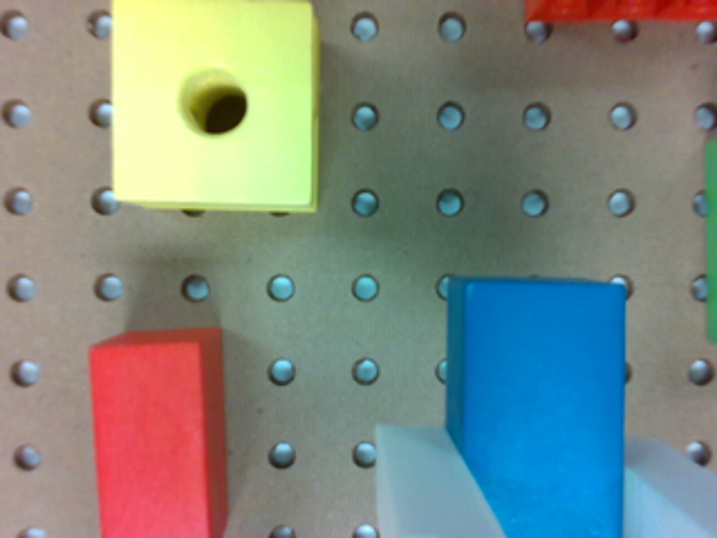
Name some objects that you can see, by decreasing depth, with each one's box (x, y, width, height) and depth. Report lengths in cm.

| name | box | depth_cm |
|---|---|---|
| yellow block with hole | [112, 0, 208, 213] | 19.9 |
| red rectangular block | [90, 327, 139, 211] | 17.6 |

